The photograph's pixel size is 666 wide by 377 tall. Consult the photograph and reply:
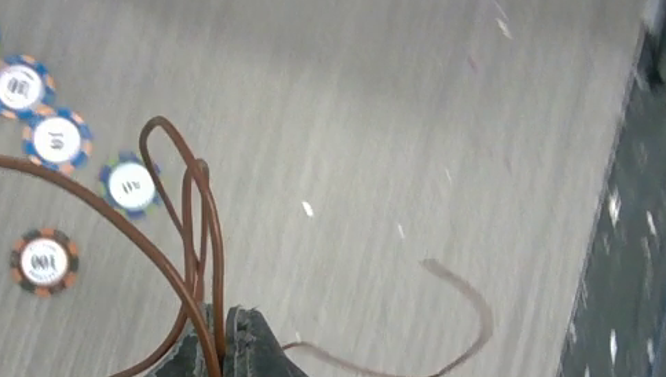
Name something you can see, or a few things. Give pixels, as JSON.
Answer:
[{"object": "dark brown cable", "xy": [2, 167]}]

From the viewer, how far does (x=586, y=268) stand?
42.5cm

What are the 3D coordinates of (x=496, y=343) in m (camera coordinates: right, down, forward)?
(0.104, 0.101, 0.399)

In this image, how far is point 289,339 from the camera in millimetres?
364

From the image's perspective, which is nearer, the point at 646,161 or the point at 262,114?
the point at 262,114

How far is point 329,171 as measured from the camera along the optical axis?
389mm

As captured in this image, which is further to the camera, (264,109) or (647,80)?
(647,80)

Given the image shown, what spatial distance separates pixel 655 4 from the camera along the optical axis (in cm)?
47.1

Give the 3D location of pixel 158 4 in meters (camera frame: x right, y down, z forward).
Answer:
(-0.112, -0.117, 0.378)

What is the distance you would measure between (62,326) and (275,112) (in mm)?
188

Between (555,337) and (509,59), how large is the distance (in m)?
0.19

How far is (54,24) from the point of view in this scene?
358 millimetres

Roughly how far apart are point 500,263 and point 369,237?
0.09 metres

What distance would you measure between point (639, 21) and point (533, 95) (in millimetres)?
100

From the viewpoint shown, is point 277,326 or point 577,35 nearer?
point 277,326

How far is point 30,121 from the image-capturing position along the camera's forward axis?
13.51 inches

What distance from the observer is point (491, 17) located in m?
0.44

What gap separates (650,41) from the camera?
1.525 feet
